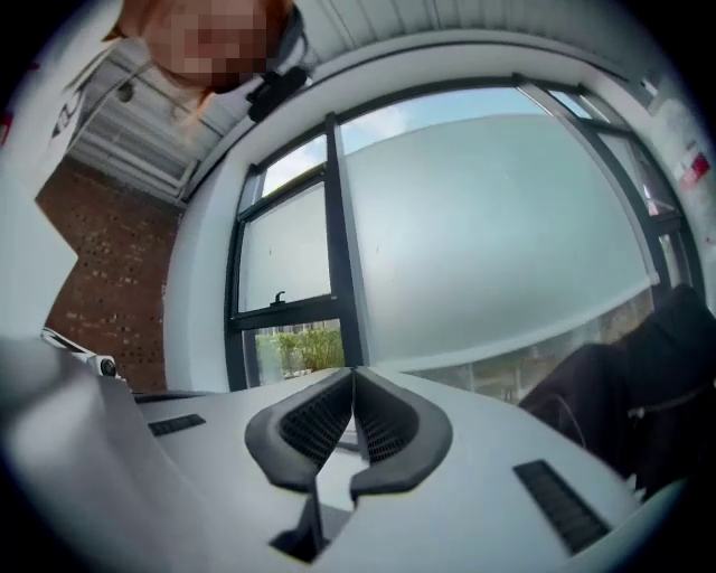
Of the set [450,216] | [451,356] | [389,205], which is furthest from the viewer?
[389,205]

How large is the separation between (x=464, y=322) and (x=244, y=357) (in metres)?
1.35

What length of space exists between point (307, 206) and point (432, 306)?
0.93 meters

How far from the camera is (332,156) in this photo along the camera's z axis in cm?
92.3

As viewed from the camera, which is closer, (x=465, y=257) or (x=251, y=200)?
(x=465, y=257)

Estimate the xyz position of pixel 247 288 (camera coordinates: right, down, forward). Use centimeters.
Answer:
(-79.0, 4.7, 110.4)

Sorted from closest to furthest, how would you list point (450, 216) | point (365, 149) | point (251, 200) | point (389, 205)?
point (450, 216) → point (389, 205) → point (365, 149) → point (251, 200)

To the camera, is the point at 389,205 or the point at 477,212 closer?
the point at 477,212

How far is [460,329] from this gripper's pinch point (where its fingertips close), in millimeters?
639

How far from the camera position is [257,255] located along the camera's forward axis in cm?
112.2

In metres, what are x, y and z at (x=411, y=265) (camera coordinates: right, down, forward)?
(0.238, -0.069, 0.703)

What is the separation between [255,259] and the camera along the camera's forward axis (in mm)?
1127

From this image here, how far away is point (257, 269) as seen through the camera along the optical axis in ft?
3.58

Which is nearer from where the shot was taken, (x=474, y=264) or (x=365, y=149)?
(x=474, y=264)

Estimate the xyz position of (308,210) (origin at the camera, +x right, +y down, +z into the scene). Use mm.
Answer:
(-300, -444, 989)

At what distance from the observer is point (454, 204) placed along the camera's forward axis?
0.67 metres

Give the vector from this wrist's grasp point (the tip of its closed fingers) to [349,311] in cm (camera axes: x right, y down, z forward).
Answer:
(-1.9, 6.6, 55.3)

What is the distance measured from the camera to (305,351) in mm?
838

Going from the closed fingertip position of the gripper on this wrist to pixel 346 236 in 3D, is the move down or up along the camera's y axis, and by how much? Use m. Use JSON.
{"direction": "up", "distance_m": 0.256}

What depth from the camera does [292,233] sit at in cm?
100.7

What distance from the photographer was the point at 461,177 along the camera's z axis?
0.67m

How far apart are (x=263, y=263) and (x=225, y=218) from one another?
1.962ft

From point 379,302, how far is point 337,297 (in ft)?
0.62

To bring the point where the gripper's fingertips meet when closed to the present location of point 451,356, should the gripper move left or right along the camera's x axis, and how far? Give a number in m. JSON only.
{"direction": "right", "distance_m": 0.378}

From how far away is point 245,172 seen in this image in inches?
53.82

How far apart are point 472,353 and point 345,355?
49.8 cm

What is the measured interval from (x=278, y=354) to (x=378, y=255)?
817mm
